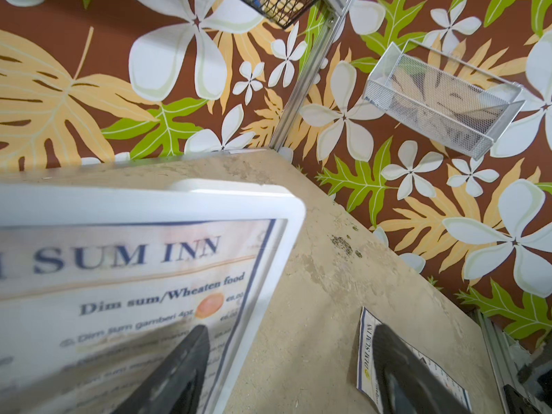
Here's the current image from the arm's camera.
Which is further off, the point at (165,19) or the point at (347,98)?
(A) the point at (347,98)
(B) the point at (165,19)
-> A
The point at (387,166) is further than the point at (216,98) by how much?
(A) 5.7 cm
(B) 27.2 cm
(C) 12.5 cm
-> C
how far apart the point at (165,19) and the point at (387,166)
(A) 87.7 cm
(B) 56.5 cm
-> B
Work out how far the point at (218,25) is from the point at (267,199).
(A) 121.3 cm
(B) 72.2 cm
(C) 43.0 cm
(D) 203.7 cm
-> C
how far is it the point at (217,29) to the point at (216,98)
(A) 20.9 cm
(B) 12.0 cm
-> B
How far does the point at (217,29) lie from the point of view of this shot?
(A) 19.1 cm
(B) 40.3 cm
(C) 27.7 cm
-> B
